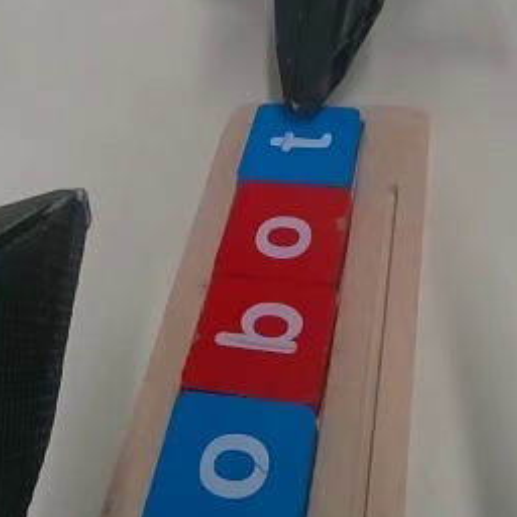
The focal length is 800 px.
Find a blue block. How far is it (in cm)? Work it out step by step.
Pixel: (235, 471)
Opposite edges: (160, 460), (308, 489)
Size in the image = sqrt((308 - 160)^2 + (489 - 460)^2) = 151 px
Actual size ≈ 3.1 cm
Distance from the camera = focal length * actual size / size in the image = 800 * 3.1 / 151 = 16.4 cm
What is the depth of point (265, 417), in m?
0.166
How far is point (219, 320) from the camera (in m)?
0.185
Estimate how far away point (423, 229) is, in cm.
21.0
